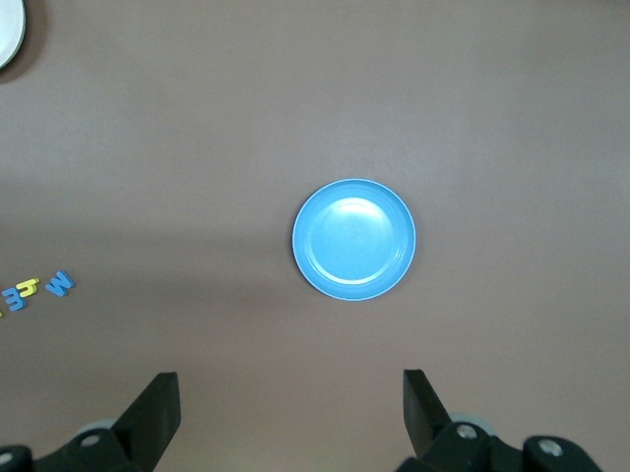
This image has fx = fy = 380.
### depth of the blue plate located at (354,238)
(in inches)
around 24.7 in

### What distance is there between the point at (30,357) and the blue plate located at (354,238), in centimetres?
around 59.0 cm

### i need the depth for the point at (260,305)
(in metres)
around 0.641 m

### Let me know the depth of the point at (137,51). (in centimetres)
around 59.3 cm

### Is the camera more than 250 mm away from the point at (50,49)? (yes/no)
yes

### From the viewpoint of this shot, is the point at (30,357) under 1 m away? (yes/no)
yes

